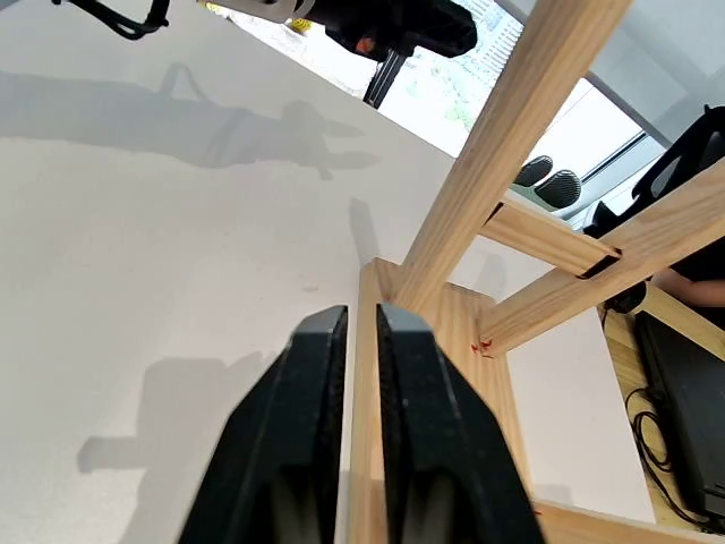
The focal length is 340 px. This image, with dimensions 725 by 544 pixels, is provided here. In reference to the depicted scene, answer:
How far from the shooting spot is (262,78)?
387 mm

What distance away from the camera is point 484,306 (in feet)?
1.125

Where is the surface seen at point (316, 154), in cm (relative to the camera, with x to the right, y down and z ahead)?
(-4.8, -14.9, 36.9)

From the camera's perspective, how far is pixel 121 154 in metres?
0.264

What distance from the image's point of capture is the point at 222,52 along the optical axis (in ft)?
1.236

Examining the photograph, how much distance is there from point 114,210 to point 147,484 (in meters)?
0.181

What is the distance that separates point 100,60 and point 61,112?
3.02 inches

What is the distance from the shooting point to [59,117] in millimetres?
255

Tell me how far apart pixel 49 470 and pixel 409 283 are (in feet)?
0.720

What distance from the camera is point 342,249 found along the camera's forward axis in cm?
32.2

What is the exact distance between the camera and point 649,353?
48.8 centimetres

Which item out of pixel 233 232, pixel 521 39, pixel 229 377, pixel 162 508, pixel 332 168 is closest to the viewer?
pixel 521 39

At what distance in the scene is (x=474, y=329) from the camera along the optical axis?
0.322 metres

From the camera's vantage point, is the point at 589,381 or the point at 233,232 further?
the point at 589,381

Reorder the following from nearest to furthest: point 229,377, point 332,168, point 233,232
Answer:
point 229,377 → point 233,232 → point 332,168

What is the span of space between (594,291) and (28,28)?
1.622ft

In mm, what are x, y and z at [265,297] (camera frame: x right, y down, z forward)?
(-73, 3, 262)

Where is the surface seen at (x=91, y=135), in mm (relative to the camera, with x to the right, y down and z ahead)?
(-204, -120, 259)

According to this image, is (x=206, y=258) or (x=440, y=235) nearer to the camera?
(x=440, y=235)

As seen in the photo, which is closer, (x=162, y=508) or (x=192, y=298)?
(x=162, y=508)

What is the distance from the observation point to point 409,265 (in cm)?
23.5

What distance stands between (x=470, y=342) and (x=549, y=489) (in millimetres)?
140

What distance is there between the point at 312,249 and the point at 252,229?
0.174ft
